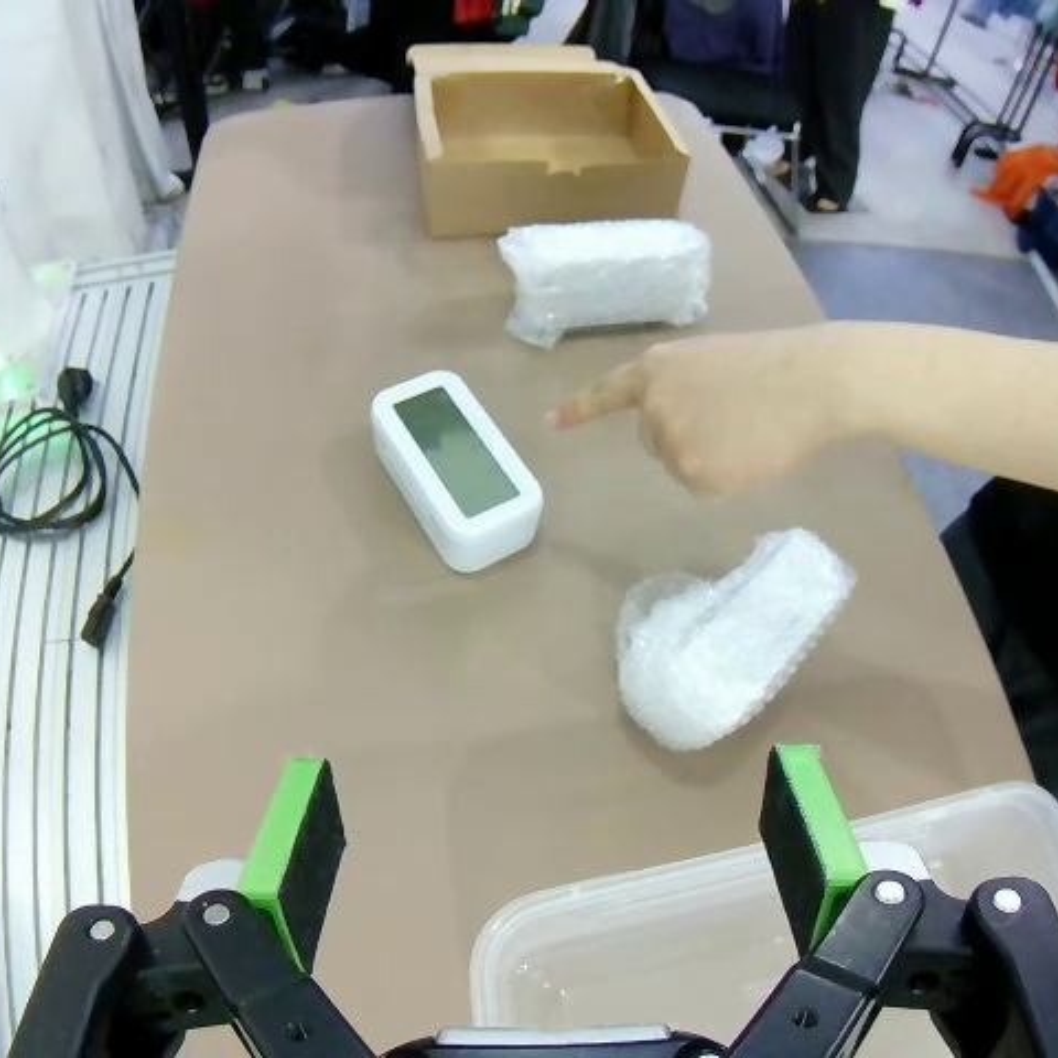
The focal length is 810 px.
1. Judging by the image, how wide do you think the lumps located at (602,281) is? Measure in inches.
A grasp on the lumps located at (602,281) requires a jaw opening of about 3.4 in.
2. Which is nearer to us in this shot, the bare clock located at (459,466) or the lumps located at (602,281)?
Comparing how far the bare clock located at (459,466) and the lumps located at (602,281) are from the camera, the nearer is the bare clock.
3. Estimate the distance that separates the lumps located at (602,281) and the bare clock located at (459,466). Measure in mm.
The vector from the lumps located at (602,281) to the bare clock located at (459,466) has a length of 209 mm.
